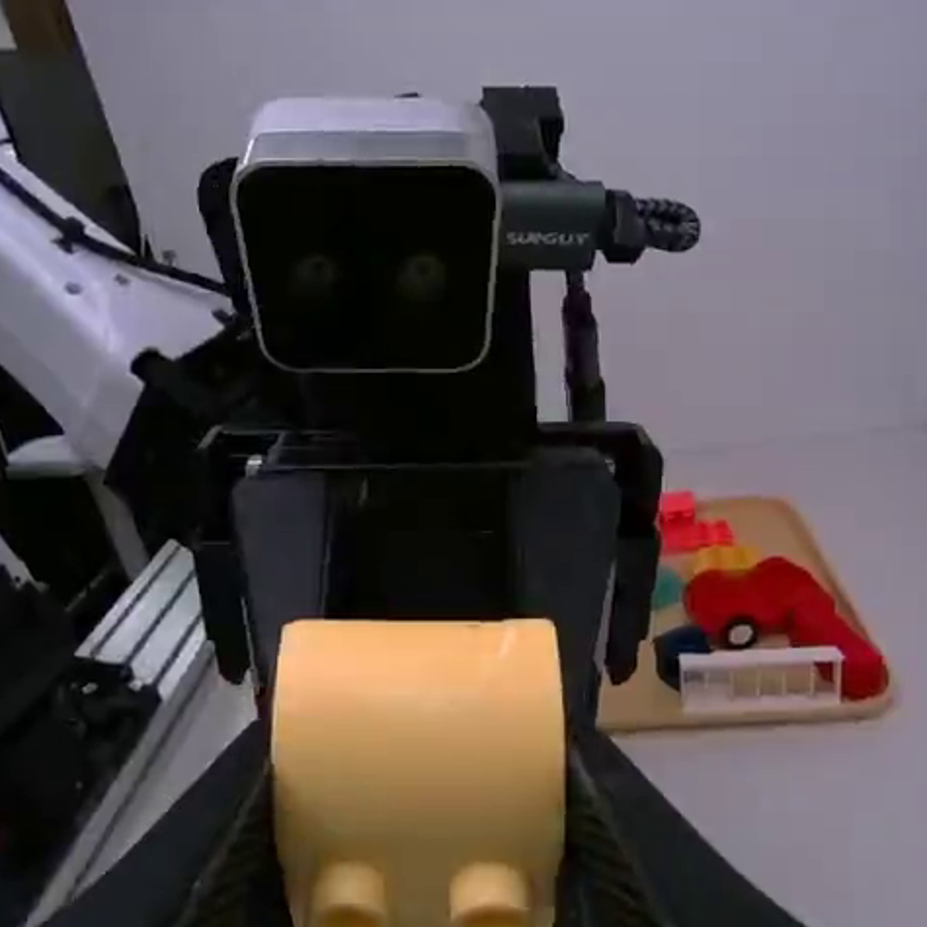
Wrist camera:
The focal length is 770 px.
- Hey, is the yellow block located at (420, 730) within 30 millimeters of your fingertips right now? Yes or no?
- yes
